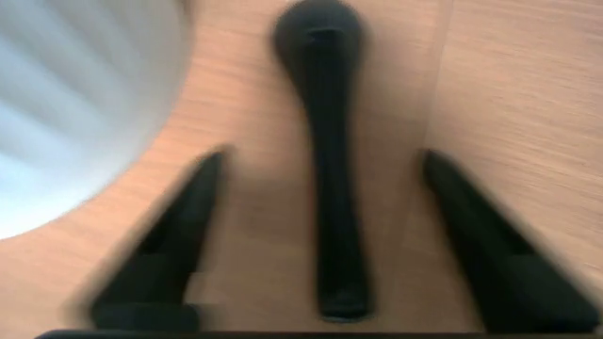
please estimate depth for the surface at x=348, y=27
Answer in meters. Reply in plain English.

It's 0.161 m away.

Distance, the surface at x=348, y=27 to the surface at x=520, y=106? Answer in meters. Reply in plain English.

Close to 0.103 m.

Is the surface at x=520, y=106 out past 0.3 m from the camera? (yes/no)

no

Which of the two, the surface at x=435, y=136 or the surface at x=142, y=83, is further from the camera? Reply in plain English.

The farther one is the surface at x=435, y=136.

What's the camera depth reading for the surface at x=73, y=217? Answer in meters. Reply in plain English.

Somewhere near 0.148 m.

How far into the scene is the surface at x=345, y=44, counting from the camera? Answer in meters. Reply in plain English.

It's about 0.155 m away.

